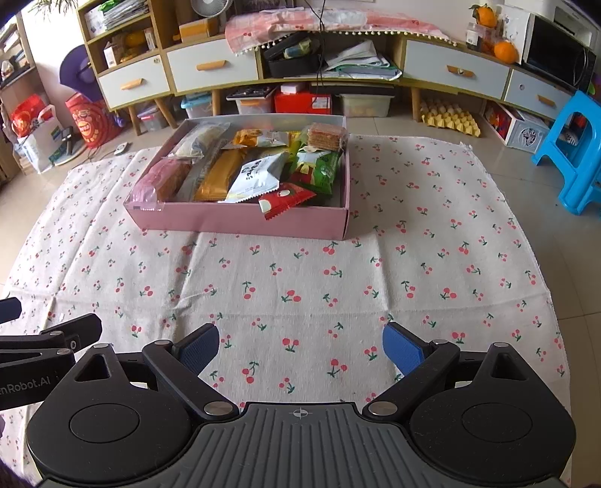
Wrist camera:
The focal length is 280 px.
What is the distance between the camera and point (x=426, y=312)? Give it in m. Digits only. 0.234
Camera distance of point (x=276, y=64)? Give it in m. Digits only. 0.849
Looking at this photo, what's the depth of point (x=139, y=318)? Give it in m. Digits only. 0.238
